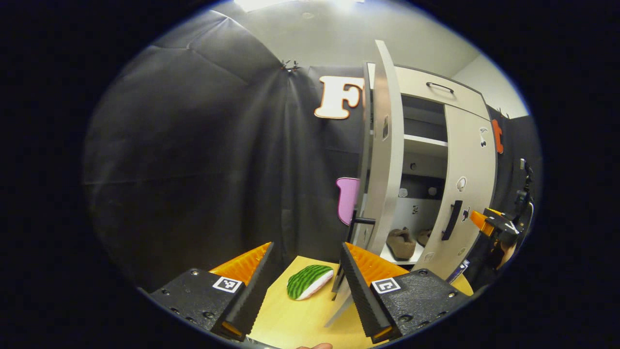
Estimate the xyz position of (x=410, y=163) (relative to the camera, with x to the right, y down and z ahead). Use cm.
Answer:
(45.9, -6.6, 59.2)

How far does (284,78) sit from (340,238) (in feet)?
3.829

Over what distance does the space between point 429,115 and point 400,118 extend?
50.3 centimetres

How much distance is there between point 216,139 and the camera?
0.393m

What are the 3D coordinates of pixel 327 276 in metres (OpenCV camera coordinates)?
(0.082, 0.511, 0.564)

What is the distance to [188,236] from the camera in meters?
0.292

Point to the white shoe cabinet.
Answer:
(438, 92)

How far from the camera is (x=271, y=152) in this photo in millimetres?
707

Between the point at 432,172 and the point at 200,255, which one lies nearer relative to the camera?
the point at 200,255

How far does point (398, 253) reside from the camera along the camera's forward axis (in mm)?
392

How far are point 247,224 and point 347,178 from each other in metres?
0.548

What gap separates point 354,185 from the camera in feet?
2.603

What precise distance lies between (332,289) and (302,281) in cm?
17.8

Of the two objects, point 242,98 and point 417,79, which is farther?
point 242,98

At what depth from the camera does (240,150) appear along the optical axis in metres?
0.507

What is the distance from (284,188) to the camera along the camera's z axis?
0.829 m

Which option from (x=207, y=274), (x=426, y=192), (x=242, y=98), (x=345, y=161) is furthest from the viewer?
(x=345, y=161)

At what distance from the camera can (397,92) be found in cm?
15.4

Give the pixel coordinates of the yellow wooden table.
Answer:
[300, 320]
